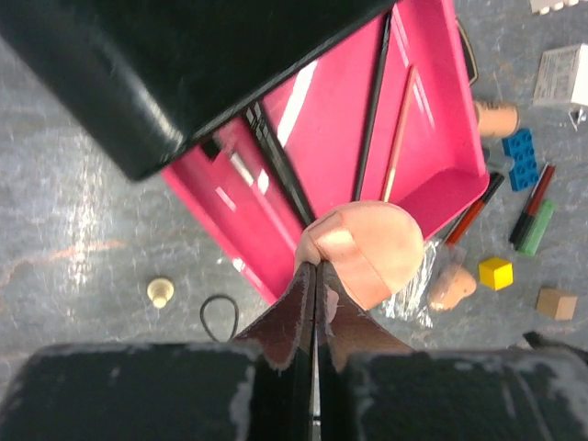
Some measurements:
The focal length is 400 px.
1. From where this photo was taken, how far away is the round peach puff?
Roughly 143 mm.
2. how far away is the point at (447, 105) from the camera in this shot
Roughly 248 mm.
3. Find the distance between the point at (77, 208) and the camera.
Roughly 321 mm.
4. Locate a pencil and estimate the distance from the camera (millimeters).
(400, 129), 256 mm
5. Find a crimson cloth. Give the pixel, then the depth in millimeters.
Not in view.
